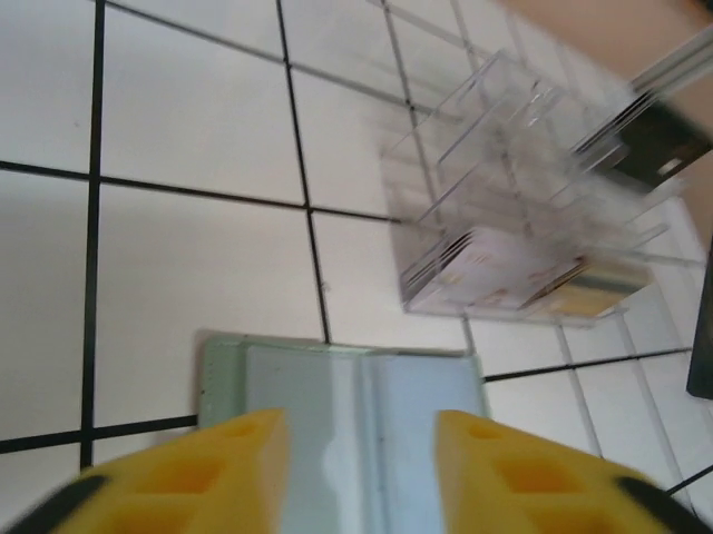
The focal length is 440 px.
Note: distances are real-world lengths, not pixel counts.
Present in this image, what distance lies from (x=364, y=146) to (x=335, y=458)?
18.4cm

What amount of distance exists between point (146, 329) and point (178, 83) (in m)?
0.13

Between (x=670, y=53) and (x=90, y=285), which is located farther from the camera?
(x=670, y=53)

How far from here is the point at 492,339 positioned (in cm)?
27.8

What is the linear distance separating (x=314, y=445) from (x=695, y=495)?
34.1cm

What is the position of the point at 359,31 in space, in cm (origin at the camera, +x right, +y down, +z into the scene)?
(0.4, -17.4, 32.0)

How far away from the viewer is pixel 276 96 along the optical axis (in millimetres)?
252

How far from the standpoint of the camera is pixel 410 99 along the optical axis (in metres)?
0.33

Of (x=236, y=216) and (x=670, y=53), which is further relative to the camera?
(x=670, y=53)

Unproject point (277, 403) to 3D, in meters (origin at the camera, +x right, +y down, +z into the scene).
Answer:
(-0.031, 0.055, 0.181)

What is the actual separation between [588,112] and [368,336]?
45.7cm

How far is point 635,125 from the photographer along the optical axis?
25.5cm

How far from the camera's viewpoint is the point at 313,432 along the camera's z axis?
0.602ft

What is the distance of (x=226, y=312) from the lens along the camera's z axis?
0.19 meters

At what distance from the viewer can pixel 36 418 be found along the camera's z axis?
14.1cm

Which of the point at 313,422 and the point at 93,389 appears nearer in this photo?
the point at 93,389

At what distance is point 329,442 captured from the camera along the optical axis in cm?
18.5

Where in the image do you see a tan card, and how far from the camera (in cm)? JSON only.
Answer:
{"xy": [596, 292], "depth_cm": 30.1}
